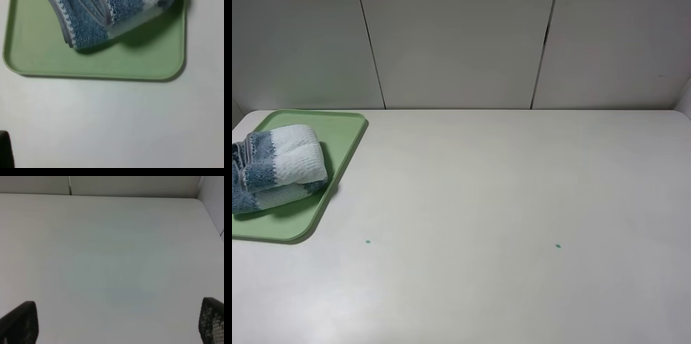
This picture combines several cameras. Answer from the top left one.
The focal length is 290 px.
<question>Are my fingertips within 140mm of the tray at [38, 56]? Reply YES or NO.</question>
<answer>NO.</answer>
